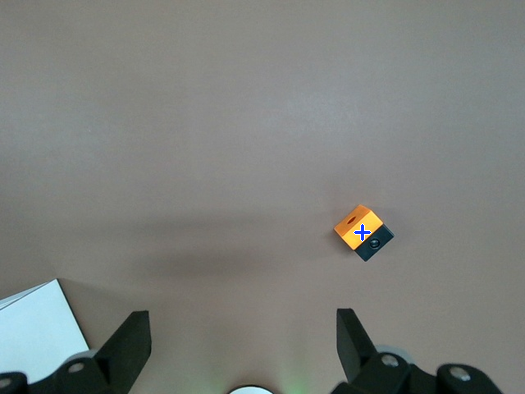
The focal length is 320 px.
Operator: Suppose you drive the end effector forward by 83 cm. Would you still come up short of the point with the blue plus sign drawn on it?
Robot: No
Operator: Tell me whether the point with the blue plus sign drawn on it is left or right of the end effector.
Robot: right
